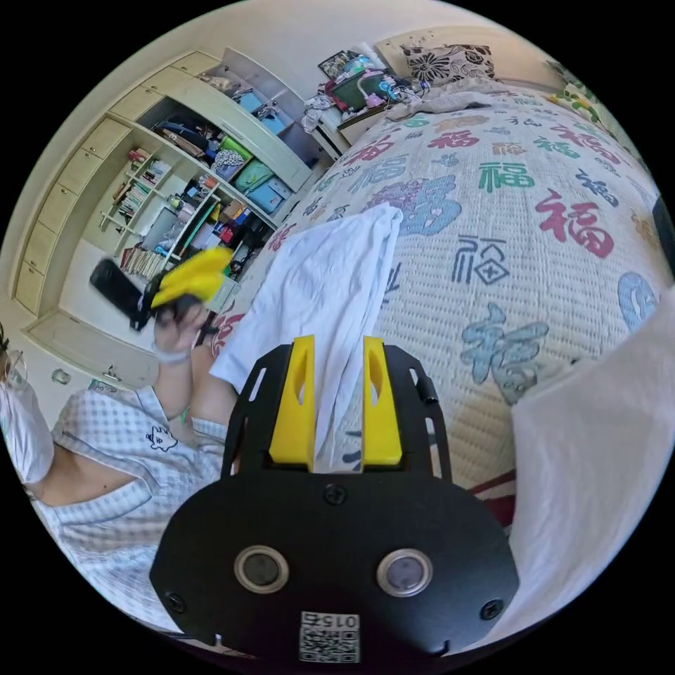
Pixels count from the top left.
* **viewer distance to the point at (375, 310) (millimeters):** 229
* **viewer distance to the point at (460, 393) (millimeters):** 145
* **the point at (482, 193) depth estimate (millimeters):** 182
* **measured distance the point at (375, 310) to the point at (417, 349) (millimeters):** 72
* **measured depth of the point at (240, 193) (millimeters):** 1480
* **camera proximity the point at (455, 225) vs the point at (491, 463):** point at (491, 463)
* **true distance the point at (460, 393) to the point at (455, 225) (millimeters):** 201
